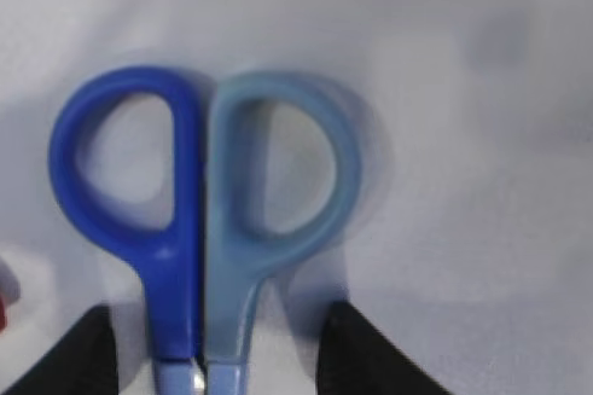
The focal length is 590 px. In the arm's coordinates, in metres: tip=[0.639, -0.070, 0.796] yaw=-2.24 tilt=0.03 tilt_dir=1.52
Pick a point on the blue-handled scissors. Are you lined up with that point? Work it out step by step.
Blue-handled scissors: pixel (203, 221)
Where the gripper would land: (214, 321)
Gap right in the image ≈ -0.002 m
Gap up in the image ≈ 0.025 m
Image right, in the arm's axes = (cos(yaw), sin(yaw)) = (cos(-2.24), sin(-2.24)) = (-0.620, -0.784)
Image up, in the arm's axes = (-sin(yaw), cos(yaw)) = (0.784, -0.620)
Move = gap right · image right + gap up · image up = -0.002 · (-0.620, -0.784) + 0.025 · (0.784, -0.620) = (0.021, -0.014) m
New position = tip + move = (0.639, -0.070) + (0.021, -0.014) = (0.660, -0.084) m
Length of the move = √(0.021² + (-0.014)²) = 0.025 m
Lined up (within 0.02 m)? 0.025 ≥ 0.02, so no
